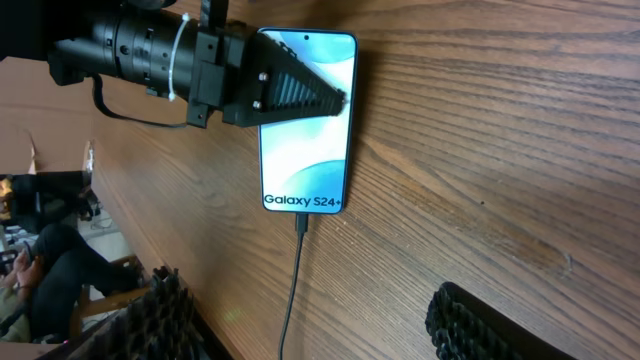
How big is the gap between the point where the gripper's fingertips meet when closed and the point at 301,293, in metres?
0.273

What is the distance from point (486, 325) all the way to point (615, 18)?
20.8cm

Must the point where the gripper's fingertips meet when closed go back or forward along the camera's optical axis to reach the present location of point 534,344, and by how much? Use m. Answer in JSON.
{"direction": "back", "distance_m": 0.034}

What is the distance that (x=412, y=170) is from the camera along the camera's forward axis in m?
0.261

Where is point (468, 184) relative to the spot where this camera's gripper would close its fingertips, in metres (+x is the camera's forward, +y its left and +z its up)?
(0.140, -0.110, 0.030)

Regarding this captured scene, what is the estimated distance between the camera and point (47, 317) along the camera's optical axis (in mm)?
1517

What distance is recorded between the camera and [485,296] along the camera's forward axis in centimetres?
23.3

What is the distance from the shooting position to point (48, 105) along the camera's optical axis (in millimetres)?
694

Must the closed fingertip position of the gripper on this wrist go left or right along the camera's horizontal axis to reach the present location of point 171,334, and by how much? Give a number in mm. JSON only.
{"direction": "left", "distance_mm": 37}

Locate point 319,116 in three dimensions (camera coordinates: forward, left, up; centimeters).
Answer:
(24.9, -0.2, 4.7)

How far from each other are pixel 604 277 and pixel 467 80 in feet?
0.487

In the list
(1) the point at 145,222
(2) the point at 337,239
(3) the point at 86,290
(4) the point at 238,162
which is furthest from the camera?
(3) the point at 86,290

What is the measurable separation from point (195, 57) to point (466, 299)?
18.8 centimetres

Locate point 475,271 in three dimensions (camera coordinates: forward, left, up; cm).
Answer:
(23.6, -11.6, -6.8)

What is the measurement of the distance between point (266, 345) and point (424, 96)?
1.118ft

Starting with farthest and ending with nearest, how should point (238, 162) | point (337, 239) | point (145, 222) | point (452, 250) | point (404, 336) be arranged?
point (145, 222)
point (238, 162)
point (337, 239)
point (404, 336)
point (452, 250)

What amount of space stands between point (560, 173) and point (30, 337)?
2.079 meters

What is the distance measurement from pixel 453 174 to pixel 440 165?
1.2 cm

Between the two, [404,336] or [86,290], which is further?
[86,290]

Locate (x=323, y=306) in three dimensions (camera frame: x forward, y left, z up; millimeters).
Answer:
(333, -6, -132)

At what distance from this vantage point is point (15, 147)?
0.680 metres

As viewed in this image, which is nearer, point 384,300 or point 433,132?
point 433,132

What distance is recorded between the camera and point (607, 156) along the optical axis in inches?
7.30

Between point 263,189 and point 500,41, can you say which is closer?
point 500,41

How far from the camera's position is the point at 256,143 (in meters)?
0.381

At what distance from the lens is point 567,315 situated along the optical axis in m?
0.203

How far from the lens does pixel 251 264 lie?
1.328ft
